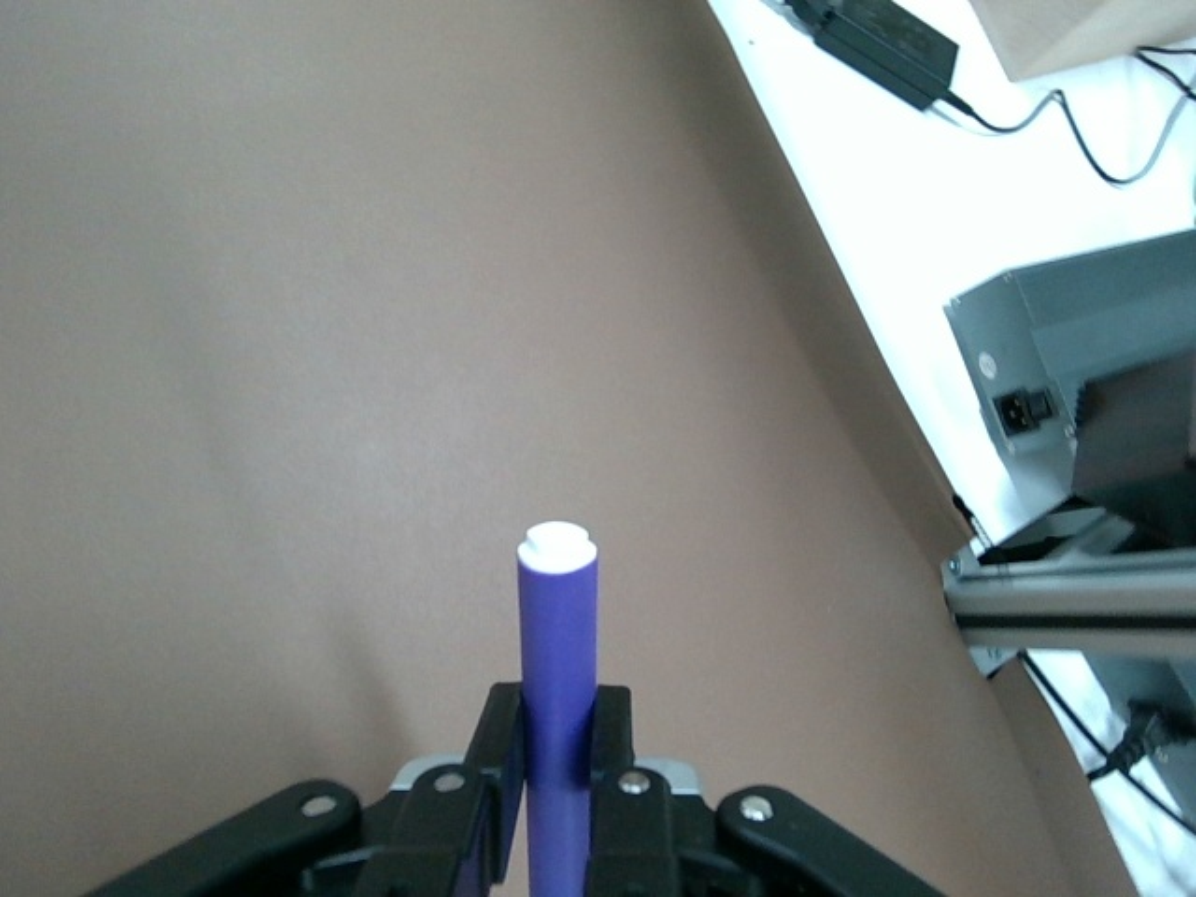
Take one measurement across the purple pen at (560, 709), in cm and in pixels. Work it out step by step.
Real size ≈ 1.3 cm
Edges: (526, 709), (591, 709)
Size in pixels = 591 − 526 = 65 px
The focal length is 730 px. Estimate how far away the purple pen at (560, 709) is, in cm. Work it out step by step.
Distance from the camera = focal length × real size / size in pixels = 730 × 1.3 / 65 = 14.6 cm
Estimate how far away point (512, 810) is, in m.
0.14
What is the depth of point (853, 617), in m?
0.43
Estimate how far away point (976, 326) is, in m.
0.49
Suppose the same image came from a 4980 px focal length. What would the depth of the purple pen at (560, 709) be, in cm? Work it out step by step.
Distance from the camera = focal length × real size / size in pixels = 4980 × 1.3 / 65 = 99.6 cm
